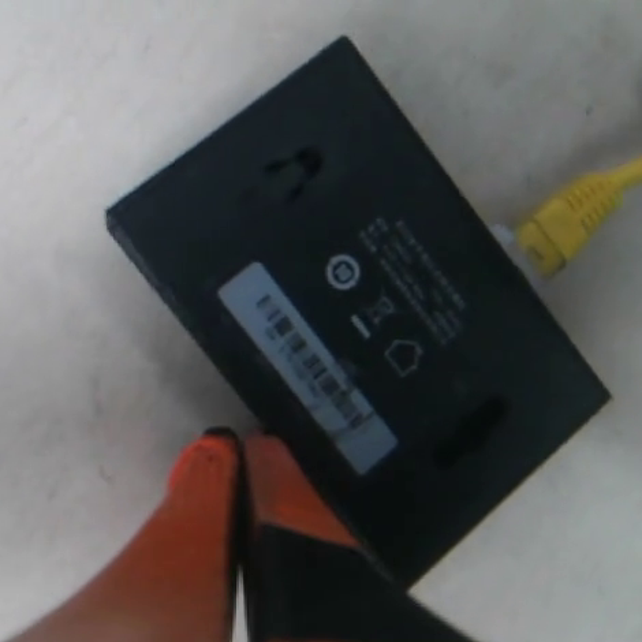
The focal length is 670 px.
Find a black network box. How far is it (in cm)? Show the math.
Pixel: (350, 273)
Opposite edges: (224, 127), (499, 501)
Span in pixels = sqrt((499 - 224)^2 + (501 - 127)^2) = 464 px
True span ≈ 7.6 cm
Distance from the camera = focal length * true span / span in pixels = 670 * 7.6 / 464 = 11.0 cm
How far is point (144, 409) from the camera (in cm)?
12.2
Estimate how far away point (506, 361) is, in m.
0.115
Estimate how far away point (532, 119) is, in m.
0.147
